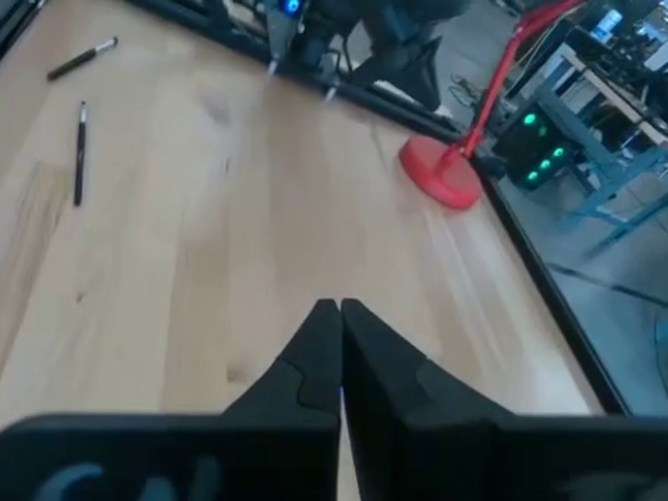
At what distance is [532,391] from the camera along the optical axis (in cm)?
50.8

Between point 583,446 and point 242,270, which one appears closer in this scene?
point 583,446

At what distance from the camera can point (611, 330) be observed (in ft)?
9.44

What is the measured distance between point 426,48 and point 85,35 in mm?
390

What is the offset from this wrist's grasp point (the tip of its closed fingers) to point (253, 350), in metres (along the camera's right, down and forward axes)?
(-0.067, 0.060, 0.246)

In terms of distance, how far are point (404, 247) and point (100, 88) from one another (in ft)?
1.26

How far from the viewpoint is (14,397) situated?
0.817 ft

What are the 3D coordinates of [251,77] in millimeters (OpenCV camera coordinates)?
(-119, -248, 638)

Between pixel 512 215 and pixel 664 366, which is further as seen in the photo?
pixel 664 366

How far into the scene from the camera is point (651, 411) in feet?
8.18

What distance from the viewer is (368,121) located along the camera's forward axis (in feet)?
2.43

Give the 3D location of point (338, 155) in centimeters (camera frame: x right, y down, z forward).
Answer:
(0.5, -13.0, 62.0)

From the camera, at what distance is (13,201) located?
0.33 meters

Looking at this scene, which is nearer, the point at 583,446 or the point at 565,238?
the point at 583,446

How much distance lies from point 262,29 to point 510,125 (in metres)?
3.80

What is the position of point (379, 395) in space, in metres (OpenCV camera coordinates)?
(0.007, 0.024, 0.075)

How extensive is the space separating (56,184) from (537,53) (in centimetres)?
436.8

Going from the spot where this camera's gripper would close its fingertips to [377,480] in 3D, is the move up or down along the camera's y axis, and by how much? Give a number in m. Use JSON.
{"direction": "down", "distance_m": 0.021}

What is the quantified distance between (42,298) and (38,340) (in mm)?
32

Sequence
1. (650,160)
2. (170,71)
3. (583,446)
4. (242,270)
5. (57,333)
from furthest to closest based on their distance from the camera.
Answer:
(650,160) > (170,71) > (242,270) > (57,333) > (583,446)

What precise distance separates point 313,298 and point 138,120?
26.0cm

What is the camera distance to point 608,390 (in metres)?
0.57

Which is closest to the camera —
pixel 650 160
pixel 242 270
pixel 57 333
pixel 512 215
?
pixel 57 333

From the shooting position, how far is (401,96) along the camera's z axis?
840 mm

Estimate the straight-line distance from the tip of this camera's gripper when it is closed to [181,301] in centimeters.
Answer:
27.0

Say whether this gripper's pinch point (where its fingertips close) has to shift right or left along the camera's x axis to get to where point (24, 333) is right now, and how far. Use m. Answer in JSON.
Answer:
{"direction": "left", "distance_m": 0.200}

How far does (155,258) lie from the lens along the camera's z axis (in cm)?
36.0
